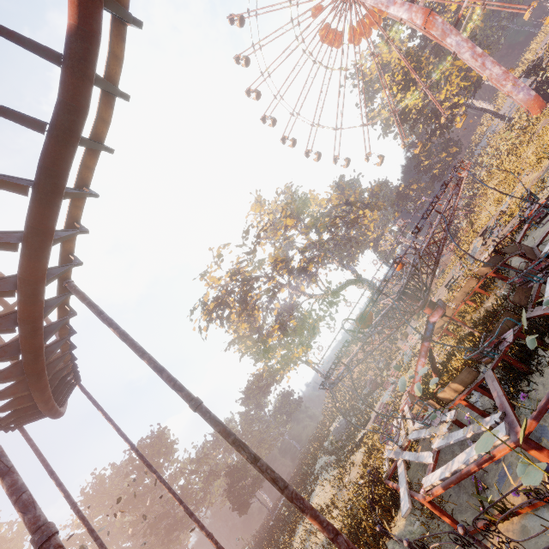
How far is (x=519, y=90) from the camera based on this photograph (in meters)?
28.5

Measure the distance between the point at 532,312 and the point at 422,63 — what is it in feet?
168

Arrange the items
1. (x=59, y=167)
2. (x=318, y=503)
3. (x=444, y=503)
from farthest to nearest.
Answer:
(x=318, y=503), (x=444, y=503), (x=59, y=167)

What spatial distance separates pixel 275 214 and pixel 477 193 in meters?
34.3

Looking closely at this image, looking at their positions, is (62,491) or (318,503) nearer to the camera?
(62,491)

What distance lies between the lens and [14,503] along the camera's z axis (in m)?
2.99

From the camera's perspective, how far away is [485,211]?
27.5m

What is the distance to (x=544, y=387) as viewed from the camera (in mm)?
6270

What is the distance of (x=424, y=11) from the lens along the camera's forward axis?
30984 millimetres

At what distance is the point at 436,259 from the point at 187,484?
55.9 m

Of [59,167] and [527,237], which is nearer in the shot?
[59,167]

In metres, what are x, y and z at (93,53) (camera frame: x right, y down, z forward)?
(-2.35, -2.87, 3.56)

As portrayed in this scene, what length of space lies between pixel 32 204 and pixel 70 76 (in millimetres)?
1805

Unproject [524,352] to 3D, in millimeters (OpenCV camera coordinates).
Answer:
(6700, 2103, 7355)

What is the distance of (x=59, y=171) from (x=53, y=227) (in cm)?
89

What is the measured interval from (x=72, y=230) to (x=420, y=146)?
4504 centimetres

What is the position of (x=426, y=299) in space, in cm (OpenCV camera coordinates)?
(569, 94, 1025)

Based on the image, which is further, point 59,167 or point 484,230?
point 484,230

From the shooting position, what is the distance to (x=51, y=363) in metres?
7.10

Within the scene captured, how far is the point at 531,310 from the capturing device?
6945mm

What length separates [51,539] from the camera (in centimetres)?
284

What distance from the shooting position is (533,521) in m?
5.22

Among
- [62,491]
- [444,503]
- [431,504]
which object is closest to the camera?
[431,504]
